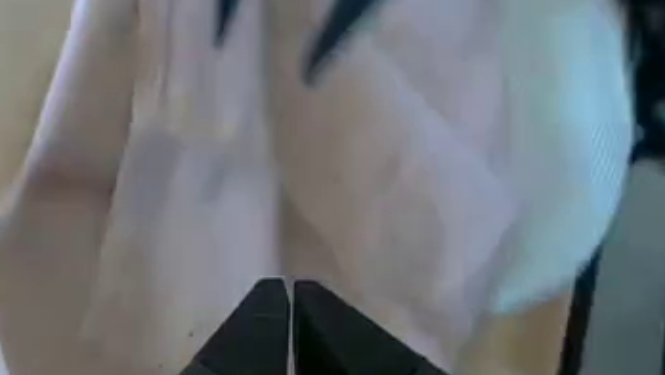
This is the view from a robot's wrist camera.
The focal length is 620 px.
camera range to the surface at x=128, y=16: 29 cm
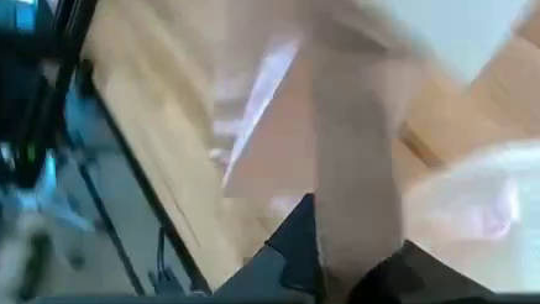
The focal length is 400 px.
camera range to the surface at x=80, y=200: 242 cm
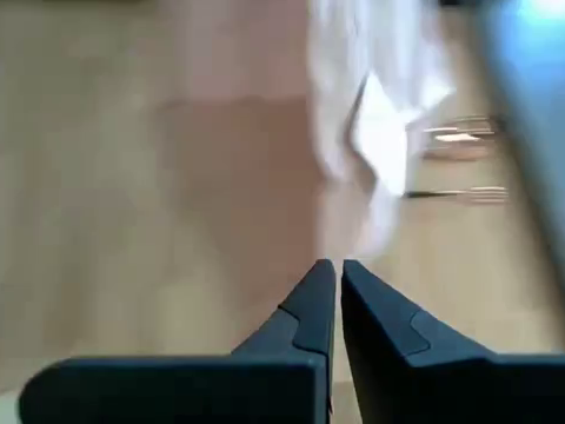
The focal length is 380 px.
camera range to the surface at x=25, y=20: 51 cm
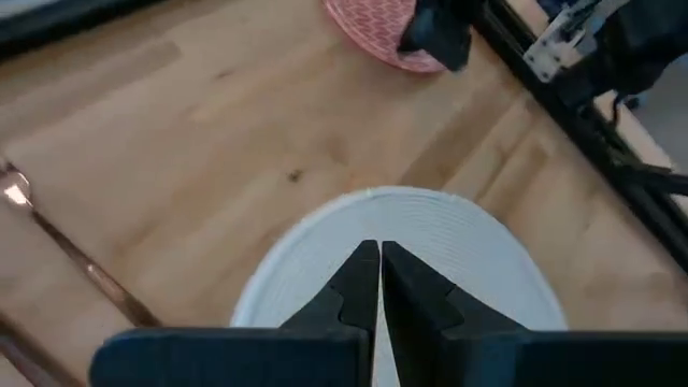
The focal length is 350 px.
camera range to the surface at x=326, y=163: 34 cm
